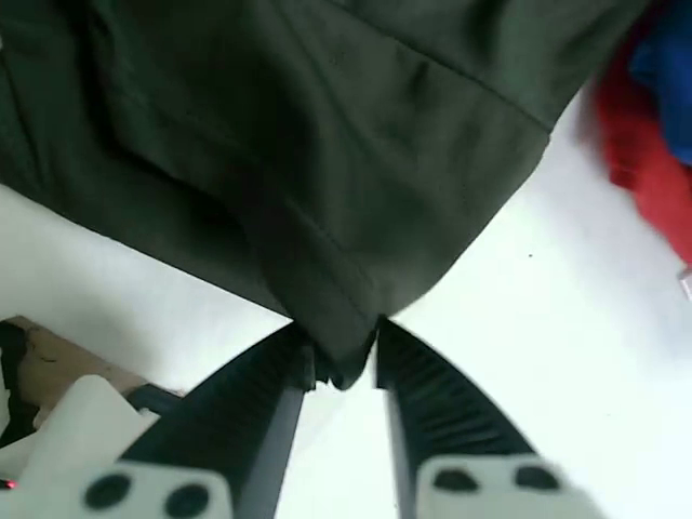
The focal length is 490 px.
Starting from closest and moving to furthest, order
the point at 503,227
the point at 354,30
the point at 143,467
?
the point at 143,467 → the point at 354,30 → the point at 503,227

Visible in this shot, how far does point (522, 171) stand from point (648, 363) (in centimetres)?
10.5

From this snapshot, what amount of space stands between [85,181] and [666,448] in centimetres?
25.0

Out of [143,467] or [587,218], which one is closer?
[143,467]

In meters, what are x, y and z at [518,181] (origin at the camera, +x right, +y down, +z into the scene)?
(0.053, -0.026, 0.159)

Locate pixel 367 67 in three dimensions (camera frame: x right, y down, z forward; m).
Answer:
(0.003, -0.056, 0.141)

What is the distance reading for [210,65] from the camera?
13.1 cm

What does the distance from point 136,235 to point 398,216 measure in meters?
0.08

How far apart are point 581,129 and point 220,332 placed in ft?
0.45

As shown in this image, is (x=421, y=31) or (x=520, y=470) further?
(x=421, y=31)

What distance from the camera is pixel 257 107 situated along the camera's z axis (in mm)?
137

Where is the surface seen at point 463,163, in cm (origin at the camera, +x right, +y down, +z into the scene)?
(3.4, -3.0, 15.3)

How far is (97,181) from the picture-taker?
0.438 feet

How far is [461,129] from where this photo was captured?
150 mm

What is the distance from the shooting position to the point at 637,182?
0.15 metres

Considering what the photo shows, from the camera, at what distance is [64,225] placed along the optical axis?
5.60 inches

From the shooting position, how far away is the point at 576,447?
205mm

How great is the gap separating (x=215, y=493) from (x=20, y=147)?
108mm

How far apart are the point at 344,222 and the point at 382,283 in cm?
2.4

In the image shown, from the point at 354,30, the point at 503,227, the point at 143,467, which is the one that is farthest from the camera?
the point at 503,227

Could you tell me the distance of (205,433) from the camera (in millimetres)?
88

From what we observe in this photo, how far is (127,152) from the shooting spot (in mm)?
135

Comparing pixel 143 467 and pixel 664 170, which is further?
pixel 664 170
